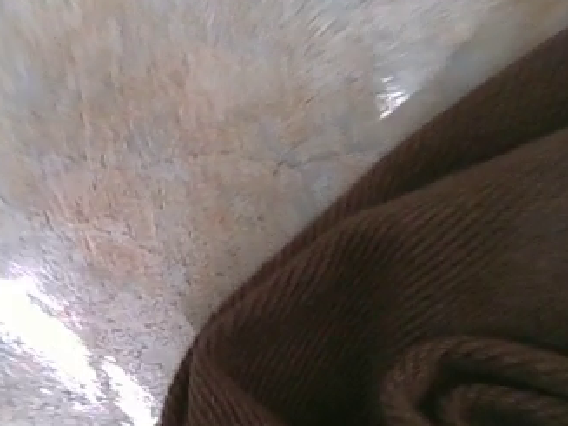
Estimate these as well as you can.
The real-world distance between the point at [416, 143] and the point at [70, 117] is approximately 0.049 meters.
The point at [494, 383] sits 0.107 meters from the camera.
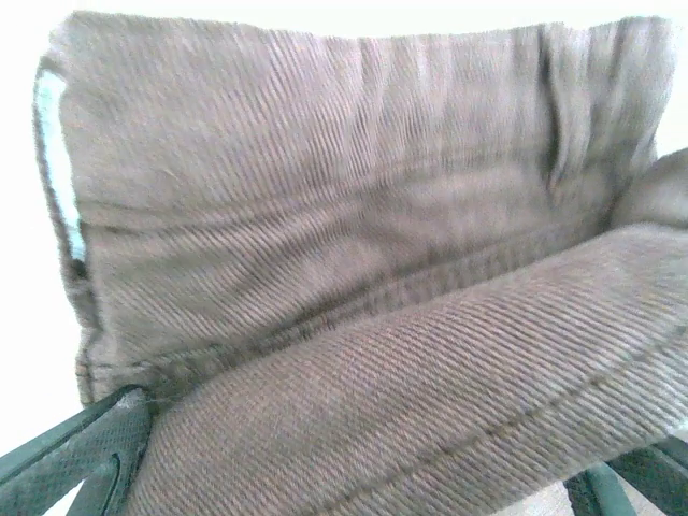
The real-world distance between the point at [162, 162] and the point at [456, 475] is approximately 0.096 meters.
The point at [162, 162] sits 0.107 meters from the camera.
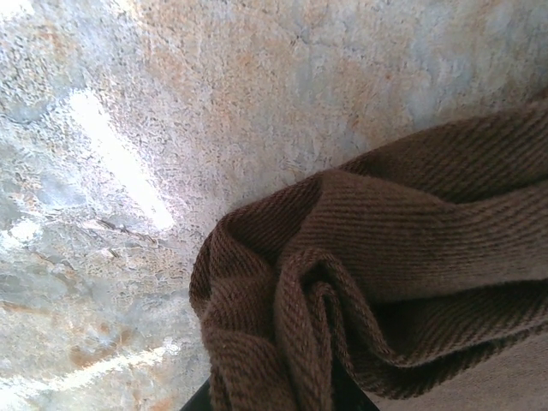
The real-world distance between the point at [342, 107] and the point at [384, 40] is approximately 0.016 meters.
The point at [342, 107] sits 0.077 meters from the camera.
